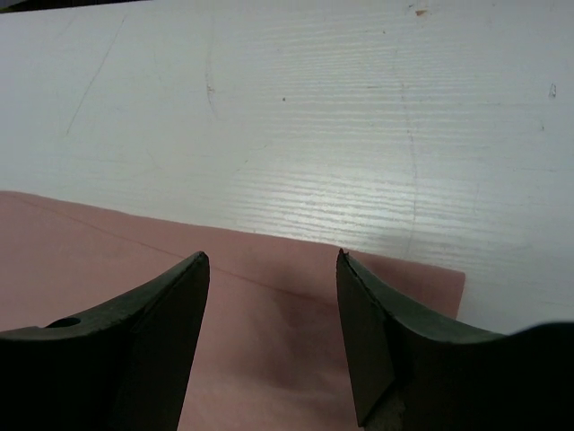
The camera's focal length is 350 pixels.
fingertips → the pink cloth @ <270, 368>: 8.8 cm
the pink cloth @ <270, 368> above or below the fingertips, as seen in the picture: below
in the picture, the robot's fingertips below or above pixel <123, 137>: below
